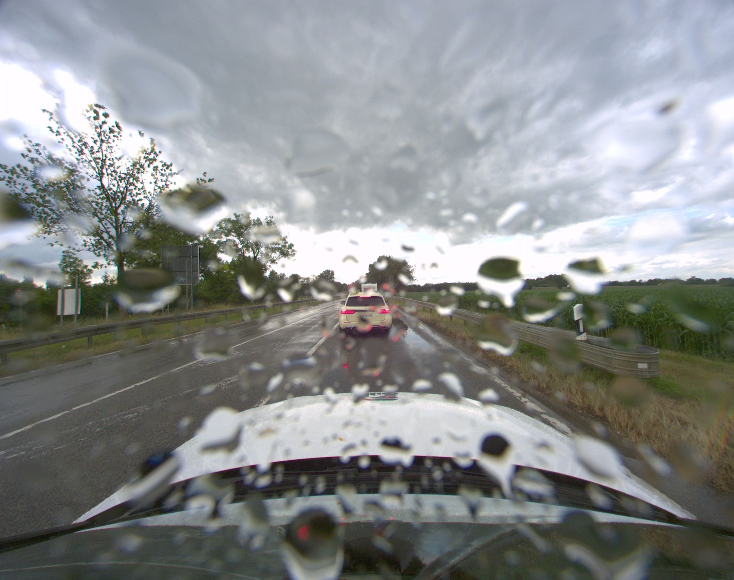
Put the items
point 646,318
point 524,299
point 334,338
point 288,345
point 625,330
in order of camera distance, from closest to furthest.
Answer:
point 288,345, point 334,338, point 646,318, point 625,330, point 524,299

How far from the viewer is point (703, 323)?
8.60 metres

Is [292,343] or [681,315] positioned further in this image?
[681,315]

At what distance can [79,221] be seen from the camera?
604 inches

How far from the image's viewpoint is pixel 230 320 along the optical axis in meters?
17.1

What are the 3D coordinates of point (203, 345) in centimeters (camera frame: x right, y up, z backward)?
(-509, -169, -830)

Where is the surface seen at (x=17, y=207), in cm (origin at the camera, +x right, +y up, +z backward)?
(-1732, 391, -1339)

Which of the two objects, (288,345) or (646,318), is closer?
(288,345)

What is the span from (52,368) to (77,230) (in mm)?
14784

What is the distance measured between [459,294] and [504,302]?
11848mm

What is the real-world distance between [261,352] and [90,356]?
16.0 feet

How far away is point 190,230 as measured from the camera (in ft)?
62.6

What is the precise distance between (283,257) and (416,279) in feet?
136

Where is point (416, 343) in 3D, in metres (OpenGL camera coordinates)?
(1.23, -1.53, -7.72)

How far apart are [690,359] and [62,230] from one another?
28918 millimetres

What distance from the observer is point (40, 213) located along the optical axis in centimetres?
1449

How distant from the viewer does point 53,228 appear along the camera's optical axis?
15100 mm

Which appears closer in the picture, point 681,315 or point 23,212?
point 681,315

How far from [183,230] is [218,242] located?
8614 millimetres

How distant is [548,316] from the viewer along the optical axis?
17792mm

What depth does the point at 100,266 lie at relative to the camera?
14.3 m

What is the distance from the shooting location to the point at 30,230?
1555 cm

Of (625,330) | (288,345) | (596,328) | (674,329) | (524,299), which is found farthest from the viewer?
(524,299)
